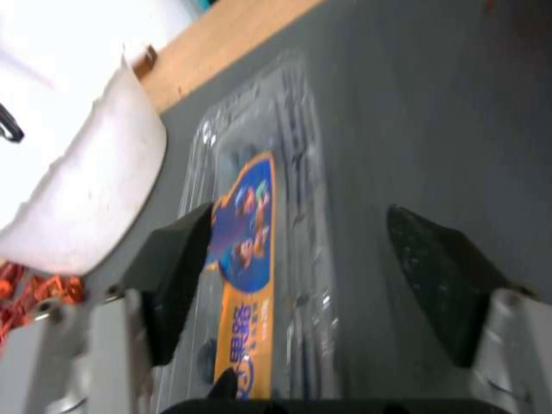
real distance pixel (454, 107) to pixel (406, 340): 4.7 inches
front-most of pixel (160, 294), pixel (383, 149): Pixel (160, 294)
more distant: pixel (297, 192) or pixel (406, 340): Pixel (297, 192)
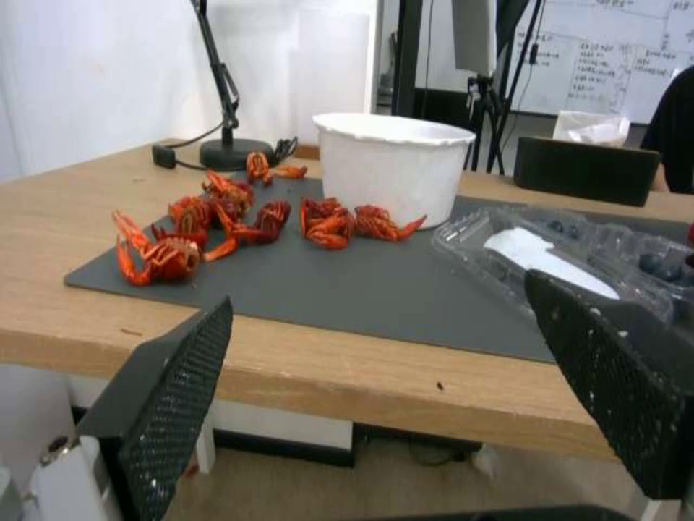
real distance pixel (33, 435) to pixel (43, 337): 41.1 inches
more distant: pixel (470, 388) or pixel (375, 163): Pixel (375, 163)
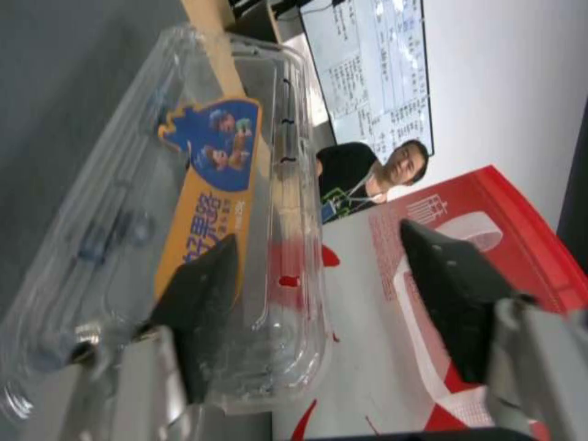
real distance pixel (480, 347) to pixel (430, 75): 111.4 inches
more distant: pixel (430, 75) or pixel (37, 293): Pixel (430, 75)
